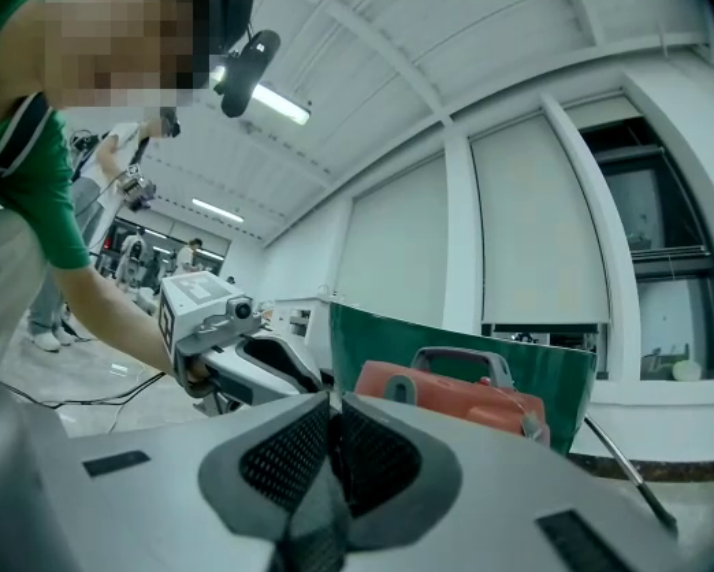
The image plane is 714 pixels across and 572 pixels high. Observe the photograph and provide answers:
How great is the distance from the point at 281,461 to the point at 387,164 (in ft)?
8.846

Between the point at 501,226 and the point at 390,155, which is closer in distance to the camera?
the point at 501,226

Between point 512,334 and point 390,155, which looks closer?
point 512,334

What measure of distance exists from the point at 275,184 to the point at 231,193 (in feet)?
4.025

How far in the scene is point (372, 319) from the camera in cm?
76.1

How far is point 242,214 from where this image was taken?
411.8cm

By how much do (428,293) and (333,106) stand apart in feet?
7.113

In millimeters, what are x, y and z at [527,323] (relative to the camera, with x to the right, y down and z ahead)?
(991, 209, 1017)

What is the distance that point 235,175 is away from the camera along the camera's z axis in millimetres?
3106

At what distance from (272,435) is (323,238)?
2988 millimetres

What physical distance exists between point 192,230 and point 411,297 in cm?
560.5

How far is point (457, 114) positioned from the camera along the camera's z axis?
164.9 cm

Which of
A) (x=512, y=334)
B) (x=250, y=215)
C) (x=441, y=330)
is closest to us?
(x=441, y=330)

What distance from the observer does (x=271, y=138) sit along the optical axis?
7.561ft

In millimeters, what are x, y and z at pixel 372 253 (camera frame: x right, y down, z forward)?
(173, -351, 2246)

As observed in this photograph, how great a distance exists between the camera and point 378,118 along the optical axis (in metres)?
1.920

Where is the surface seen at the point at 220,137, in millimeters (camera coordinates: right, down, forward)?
(-1917, -2175, 2261)

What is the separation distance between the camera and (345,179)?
272.7cm

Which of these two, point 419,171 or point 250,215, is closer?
point 419,171

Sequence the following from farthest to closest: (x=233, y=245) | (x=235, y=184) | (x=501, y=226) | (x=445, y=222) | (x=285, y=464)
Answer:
1. (x=233, y=245)
2. (x=235, y=184)
3. (x=445, y=222)
4. (x=501, y=226)
5. (x=285, y=464)

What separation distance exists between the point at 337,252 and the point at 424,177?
4.486 ft

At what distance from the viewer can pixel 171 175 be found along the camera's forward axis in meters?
2.965

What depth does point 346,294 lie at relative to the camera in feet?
7.636
